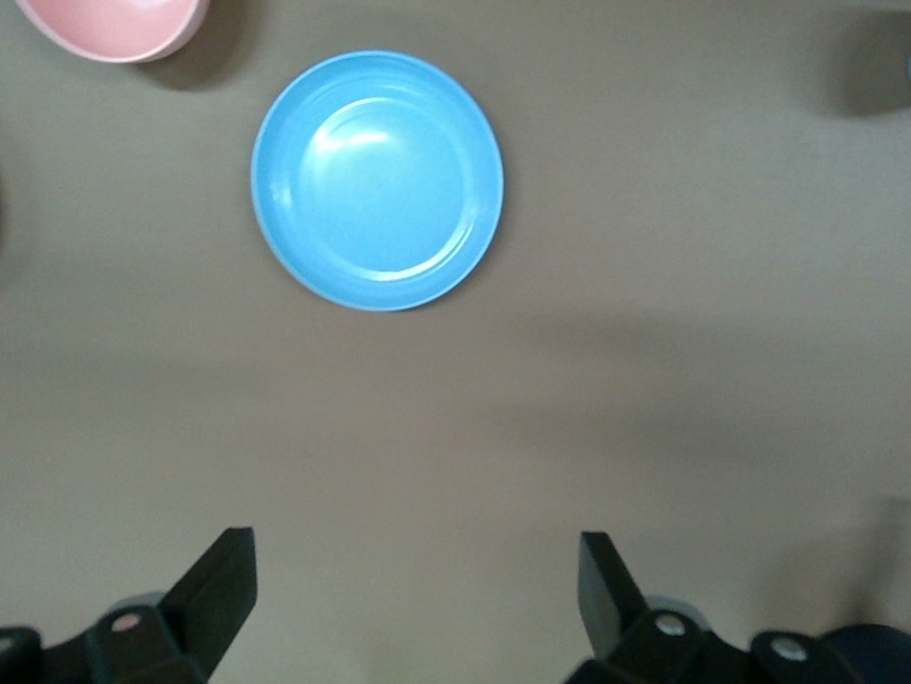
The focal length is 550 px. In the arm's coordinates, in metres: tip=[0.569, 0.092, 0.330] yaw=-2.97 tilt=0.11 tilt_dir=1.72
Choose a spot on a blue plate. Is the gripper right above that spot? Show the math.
Blue plate: pixel (377, 167)
Going straight down, the gripper lands at: (443, 325)
Error right in the image: about -0.051 m
Error up in the image: about 0.135 m
Image right, in the arm's axes = (cos(yaw), sin(yaw)) = (cos(-2.97), sin(-2.97)) = (-0.985, -0.171)
Image up, in the arm's axes = (-sin(yaw), cos(yaw)) = (0.171, -0.985)
Move = error right * image right + error up * image up = -0.051 * (-0.985, -0.171) + 0.135 * (0.171, -0.985) = (0.073, -0.124) m
Goal = tip + move = (0.569, 0.092) + (0.073, -0.124) = (0.642, -0.032) m
Length of the move = sqrt(0.073^2 + (-0.124)^2) = 0.144 m
Lined up (within 0.02 m)? 0.144 >= 0.02, so no
